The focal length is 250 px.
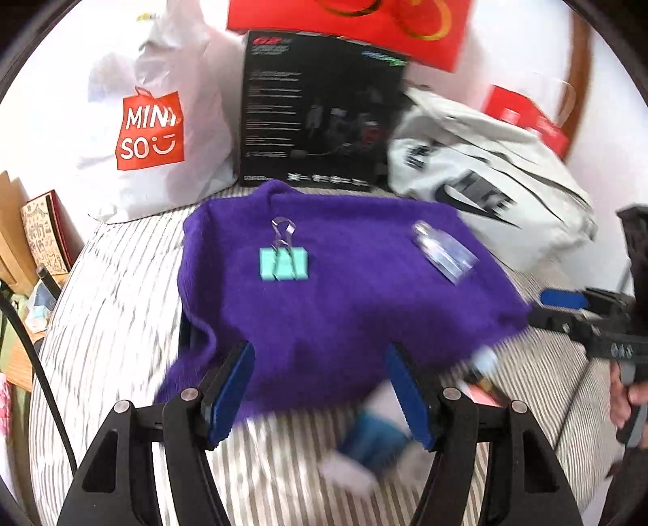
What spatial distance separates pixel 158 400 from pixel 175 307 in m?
0.11

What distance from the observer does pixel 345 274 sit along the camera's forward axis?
0.24 metres

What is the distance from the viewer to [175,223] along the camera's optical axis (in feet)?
0.89

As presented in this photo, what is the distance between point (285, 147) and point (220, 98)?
0.12 m

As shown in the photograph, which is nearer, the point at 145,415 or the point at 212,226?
the point at 145,415

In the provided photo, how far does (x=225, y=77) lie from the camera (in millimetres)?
216

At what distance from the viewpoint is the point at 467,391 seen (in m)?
0.17

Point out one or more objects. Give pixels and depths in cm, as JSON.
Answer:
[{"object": "purple towel", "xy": [344, 315], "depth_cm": 21.2}, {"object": "blue-and-white tube", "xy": [373, 445], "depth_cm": 11.8}, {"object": "teal binder clip", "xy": [283, 263], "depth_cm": 22.4}, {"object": "black headset box", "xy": [319, 113], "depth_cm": 27.2}, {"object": "Miniso bag", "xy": [154, 121], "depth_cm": 16.8}]

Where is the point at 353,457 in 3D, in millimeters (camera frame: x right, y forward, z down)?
(19, 115, 101)

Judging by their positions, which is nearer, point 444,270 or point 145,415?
point 145,415

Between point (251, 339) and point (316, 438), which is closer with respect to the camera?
point (316, 438)

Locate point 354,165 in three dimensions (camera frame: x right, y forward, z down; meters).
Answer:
(0.051, 0.342, -0.172)

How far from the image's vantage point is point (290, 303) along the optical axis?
212mm

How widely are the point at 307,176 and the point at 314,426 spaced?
0.32m

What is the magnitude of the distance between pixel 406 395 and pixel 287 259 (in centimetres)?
16.7

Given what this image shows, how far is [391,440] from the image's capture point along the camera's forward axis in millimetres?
121

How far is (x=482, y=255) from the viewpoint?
266 mm

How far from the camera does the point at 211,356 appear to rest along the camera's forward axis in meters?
0.14
